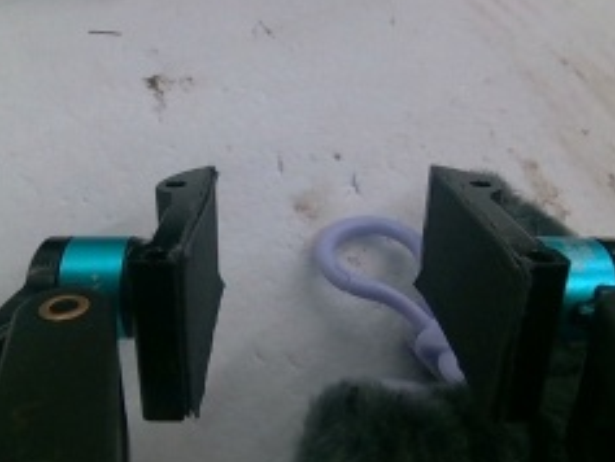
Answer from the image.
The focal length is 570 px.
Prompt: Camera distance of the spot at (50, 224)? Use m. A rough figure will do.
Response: Close to 0.12 metres.

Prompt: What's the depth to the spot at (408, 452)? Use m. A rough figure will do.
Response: Roughly 0.10 metres.

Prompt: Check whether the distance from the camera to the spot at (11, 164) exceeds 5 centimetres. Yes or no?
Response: Yes

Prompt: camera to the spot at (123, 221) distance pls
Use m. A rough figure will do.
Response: Looks like 0.12 metres.

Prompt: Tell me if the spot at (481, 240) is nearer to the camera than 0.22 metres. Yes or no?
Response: Yes

